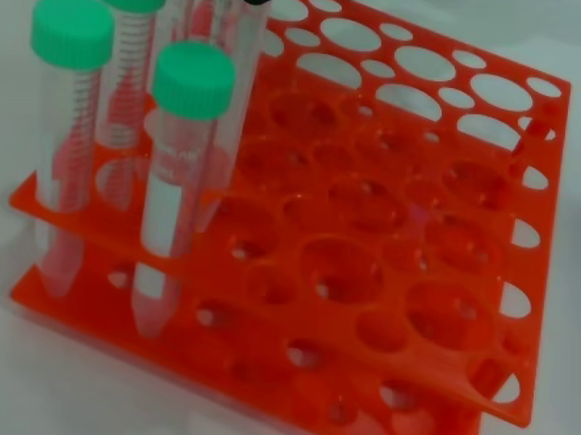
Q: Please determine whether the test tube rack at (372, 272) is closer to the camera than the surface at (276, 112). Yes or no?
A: yes
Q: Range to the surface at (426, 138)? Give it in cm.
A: 34.3 cm or so.
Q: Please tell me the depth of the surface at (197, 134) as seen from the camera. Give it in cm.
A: That's 21.0 cm.
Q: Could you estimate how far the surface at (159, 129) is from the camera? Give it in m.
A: Approximately 0.213 m.
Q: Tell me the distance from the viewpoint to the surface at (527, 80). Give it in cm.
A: It's about 39.1 cm away.
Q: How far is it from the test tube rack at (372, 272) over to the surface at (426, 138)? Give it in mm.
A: 96 mm
